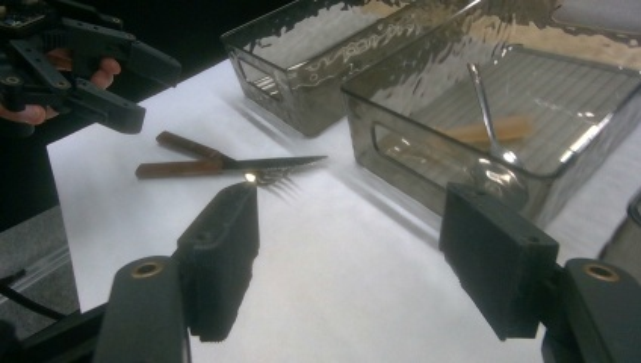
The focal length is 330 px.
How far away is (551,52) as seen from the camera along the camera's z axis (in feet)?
1.156

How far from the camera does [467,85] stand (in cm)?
34.1

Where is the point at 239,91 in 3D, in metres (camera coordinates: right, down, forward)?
(-0.106, -0.119, 0.434)

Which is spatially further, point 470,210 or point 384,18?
point 384,18

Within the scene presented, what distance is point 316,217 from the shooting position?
0.864 ft

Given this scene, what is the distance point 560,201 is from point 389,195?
0.112 metres

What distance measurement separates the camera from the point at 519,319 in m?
0.072

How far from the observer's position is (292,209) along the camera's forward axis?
0.897 ft

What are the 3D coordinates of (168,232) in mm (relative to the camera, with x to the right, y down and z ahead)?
(-132, 44, 285)

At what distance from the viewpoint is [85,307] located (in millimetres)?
247

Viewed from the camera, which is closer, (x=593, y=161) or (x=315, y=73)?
(x=593, y=161)

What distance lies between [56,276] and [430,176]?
135.9 centimetres

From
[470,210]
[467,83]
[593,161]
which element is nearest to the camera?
[470,210]

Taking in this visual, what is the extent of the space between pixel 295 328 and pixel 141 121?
173 mm

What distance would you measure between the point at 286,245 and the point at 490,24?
0.303 metres

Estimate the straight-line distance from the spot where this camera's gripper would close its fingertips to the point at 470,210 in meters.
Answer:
0.041

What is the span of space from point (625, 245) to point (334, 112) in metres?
0.246

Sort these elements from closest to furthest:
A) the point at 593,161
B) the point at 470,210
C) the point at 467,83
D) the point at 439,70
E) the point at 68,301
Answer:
the point at 470,210 → the point at 593,161 → the point at 439,70 → the point at 467,83 → the point at 68,301

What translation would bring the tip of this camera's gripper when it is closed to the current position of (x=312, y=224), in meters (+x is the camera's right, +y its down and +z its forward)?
(-0.015, 0.027, 0.146)

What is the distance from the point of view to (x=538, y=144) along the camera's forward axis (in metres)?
0.266

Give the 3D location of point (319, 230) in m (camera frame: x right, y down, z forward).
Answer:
(0.000, 0.038, 0.253)

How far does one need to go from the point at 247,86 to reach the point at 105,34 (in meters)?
0.161

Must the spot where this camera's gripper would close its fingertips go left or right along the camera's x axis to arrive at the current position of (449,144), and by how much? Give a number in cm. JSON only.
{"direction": "right", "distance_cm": 6.4}

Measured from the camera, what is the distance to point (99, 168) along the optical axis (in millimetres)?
373

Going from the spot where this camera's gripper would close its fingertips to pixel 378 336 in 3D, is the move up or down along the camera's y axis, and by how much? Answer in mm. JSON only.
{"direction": "down", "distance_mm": 84}

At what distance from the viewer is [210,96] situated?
44.0 cm

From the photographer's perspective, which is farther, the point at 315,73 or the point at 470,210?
the point at 315,73
